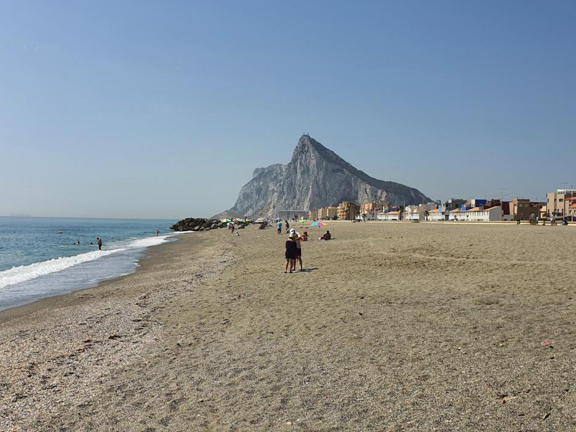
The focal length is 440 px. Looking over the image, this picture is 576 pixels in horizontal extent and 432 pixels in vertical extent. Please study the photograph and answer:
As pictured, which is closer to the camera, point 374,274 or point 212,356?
point 212,356

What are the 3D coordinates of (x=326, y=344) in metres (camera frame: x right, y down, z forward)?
(0.64, 2.13, 7.29)

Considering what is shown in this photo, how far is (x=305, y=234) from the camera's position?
3084cm

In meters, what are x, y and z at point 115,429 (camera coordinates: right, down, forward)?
(-1.82, 2.25, 4.67)

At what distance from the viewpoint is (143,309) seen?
37.2ft

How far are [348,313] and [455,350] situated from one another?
3.05 m

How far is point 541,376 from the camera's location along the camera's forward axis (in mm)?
5571

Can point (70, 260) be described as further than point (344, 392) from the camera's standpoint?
Yes

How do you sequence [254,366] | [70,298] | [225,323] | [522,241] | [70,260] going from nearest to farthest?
[254,366]
[225,323]
[70,298]
[522,241]
[70,260]

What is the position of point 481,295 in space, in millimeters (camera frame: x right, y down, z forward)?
(4729, 1936, 10741)

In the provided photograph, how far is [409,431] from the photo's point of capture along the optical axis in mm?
4347

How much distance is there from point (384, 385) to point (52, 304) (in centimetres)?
1174

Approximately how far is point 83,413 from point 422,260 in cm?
1494

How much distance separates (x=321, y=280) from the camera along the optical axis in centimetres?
1433

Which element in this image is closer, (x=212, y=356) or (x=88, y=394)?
(x=88, y=394)

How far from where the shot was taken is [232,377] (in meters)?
5.99

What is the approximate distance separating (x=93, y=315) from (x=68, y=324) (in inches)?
33.8

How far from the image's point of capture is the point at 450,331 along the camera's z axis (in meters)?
7.70

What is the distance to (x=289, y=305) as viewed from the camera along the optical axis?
10606mm

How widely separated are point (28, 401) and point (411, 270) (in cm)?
1261

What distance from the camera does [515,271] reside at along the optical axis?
14219mm

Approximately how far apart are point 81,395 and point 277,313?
4.80m

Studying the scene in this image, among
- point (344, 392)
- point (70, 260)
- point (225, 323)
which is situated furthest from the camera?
point (70, 260)
